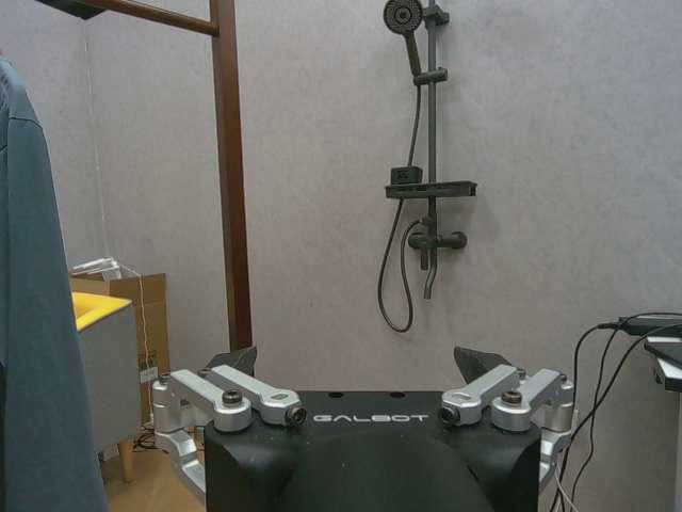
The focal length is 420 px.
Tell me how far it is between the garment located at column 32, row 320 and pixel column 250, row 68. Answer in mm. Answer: 1565
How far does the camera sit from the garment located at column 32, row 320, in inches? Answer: 18.3
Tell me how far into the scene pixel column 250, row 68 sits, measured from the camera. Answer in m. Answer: 1.763
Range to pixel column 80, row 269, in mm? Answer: 2171
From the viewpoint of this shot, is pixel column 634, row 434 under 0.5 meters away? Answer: No
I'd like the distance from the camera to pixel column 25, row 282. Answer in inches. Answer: 18.2
